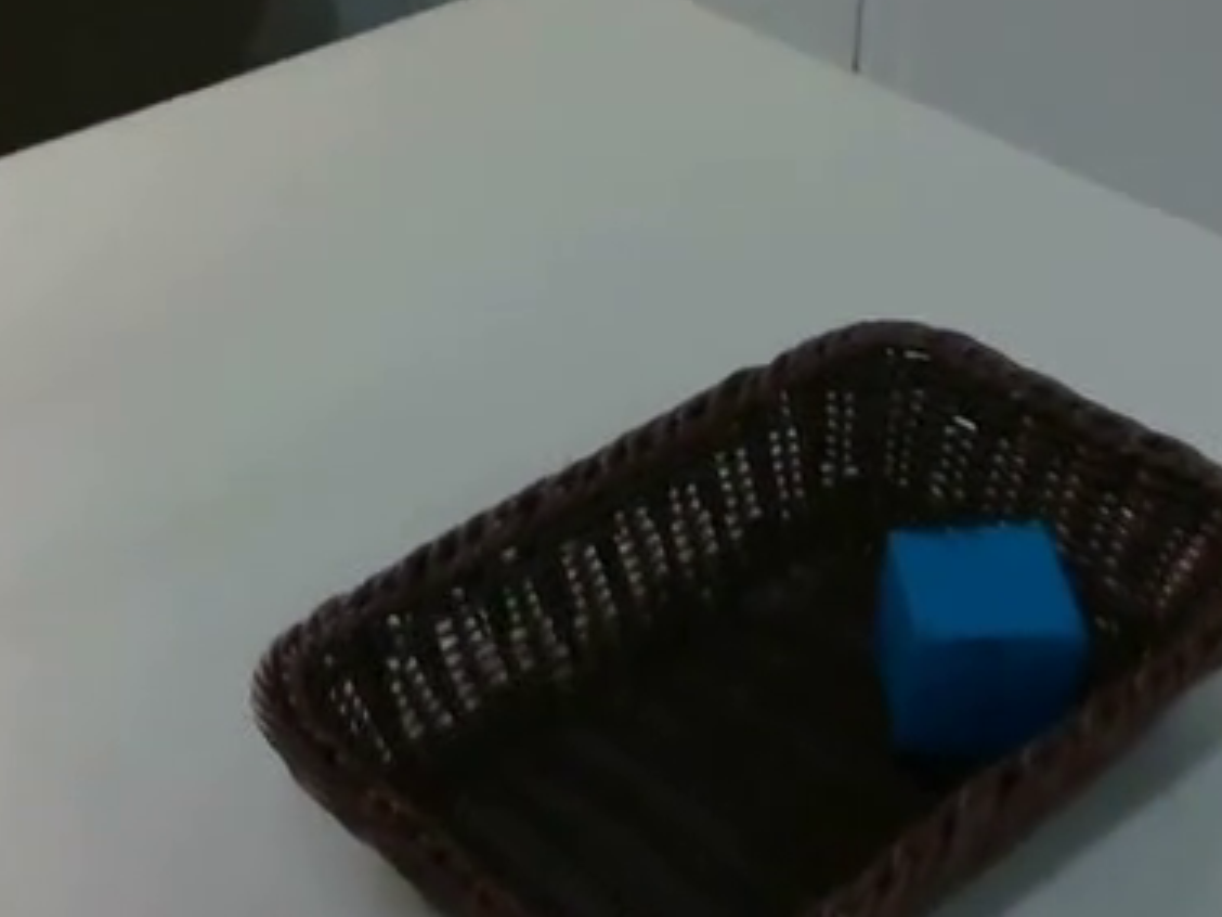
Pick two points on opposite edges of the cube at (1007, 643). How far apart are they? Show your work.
True size ≈ 6.3 cm
Edges: (875, 650), (1086, 639)
Size in pixels = √((1086 − 875)² + (650 − 639)²) = 211 px
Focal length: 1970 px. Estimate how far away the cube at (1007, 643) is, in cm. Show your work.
Depth = focal length × true size ÷ size in pixels = 1970 × 6.3 ÷ 211 = 58.8 cm
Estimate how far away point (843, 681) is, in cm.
62.6
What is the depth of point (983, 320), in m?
0.809
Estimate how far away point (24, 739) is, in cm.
64.5
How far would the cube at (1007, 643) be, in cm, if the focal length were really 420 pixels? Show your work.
Depth = focal length × true size ÷ size in pixels = 420 × 6.3 ÷ 211 = 12.5 cm
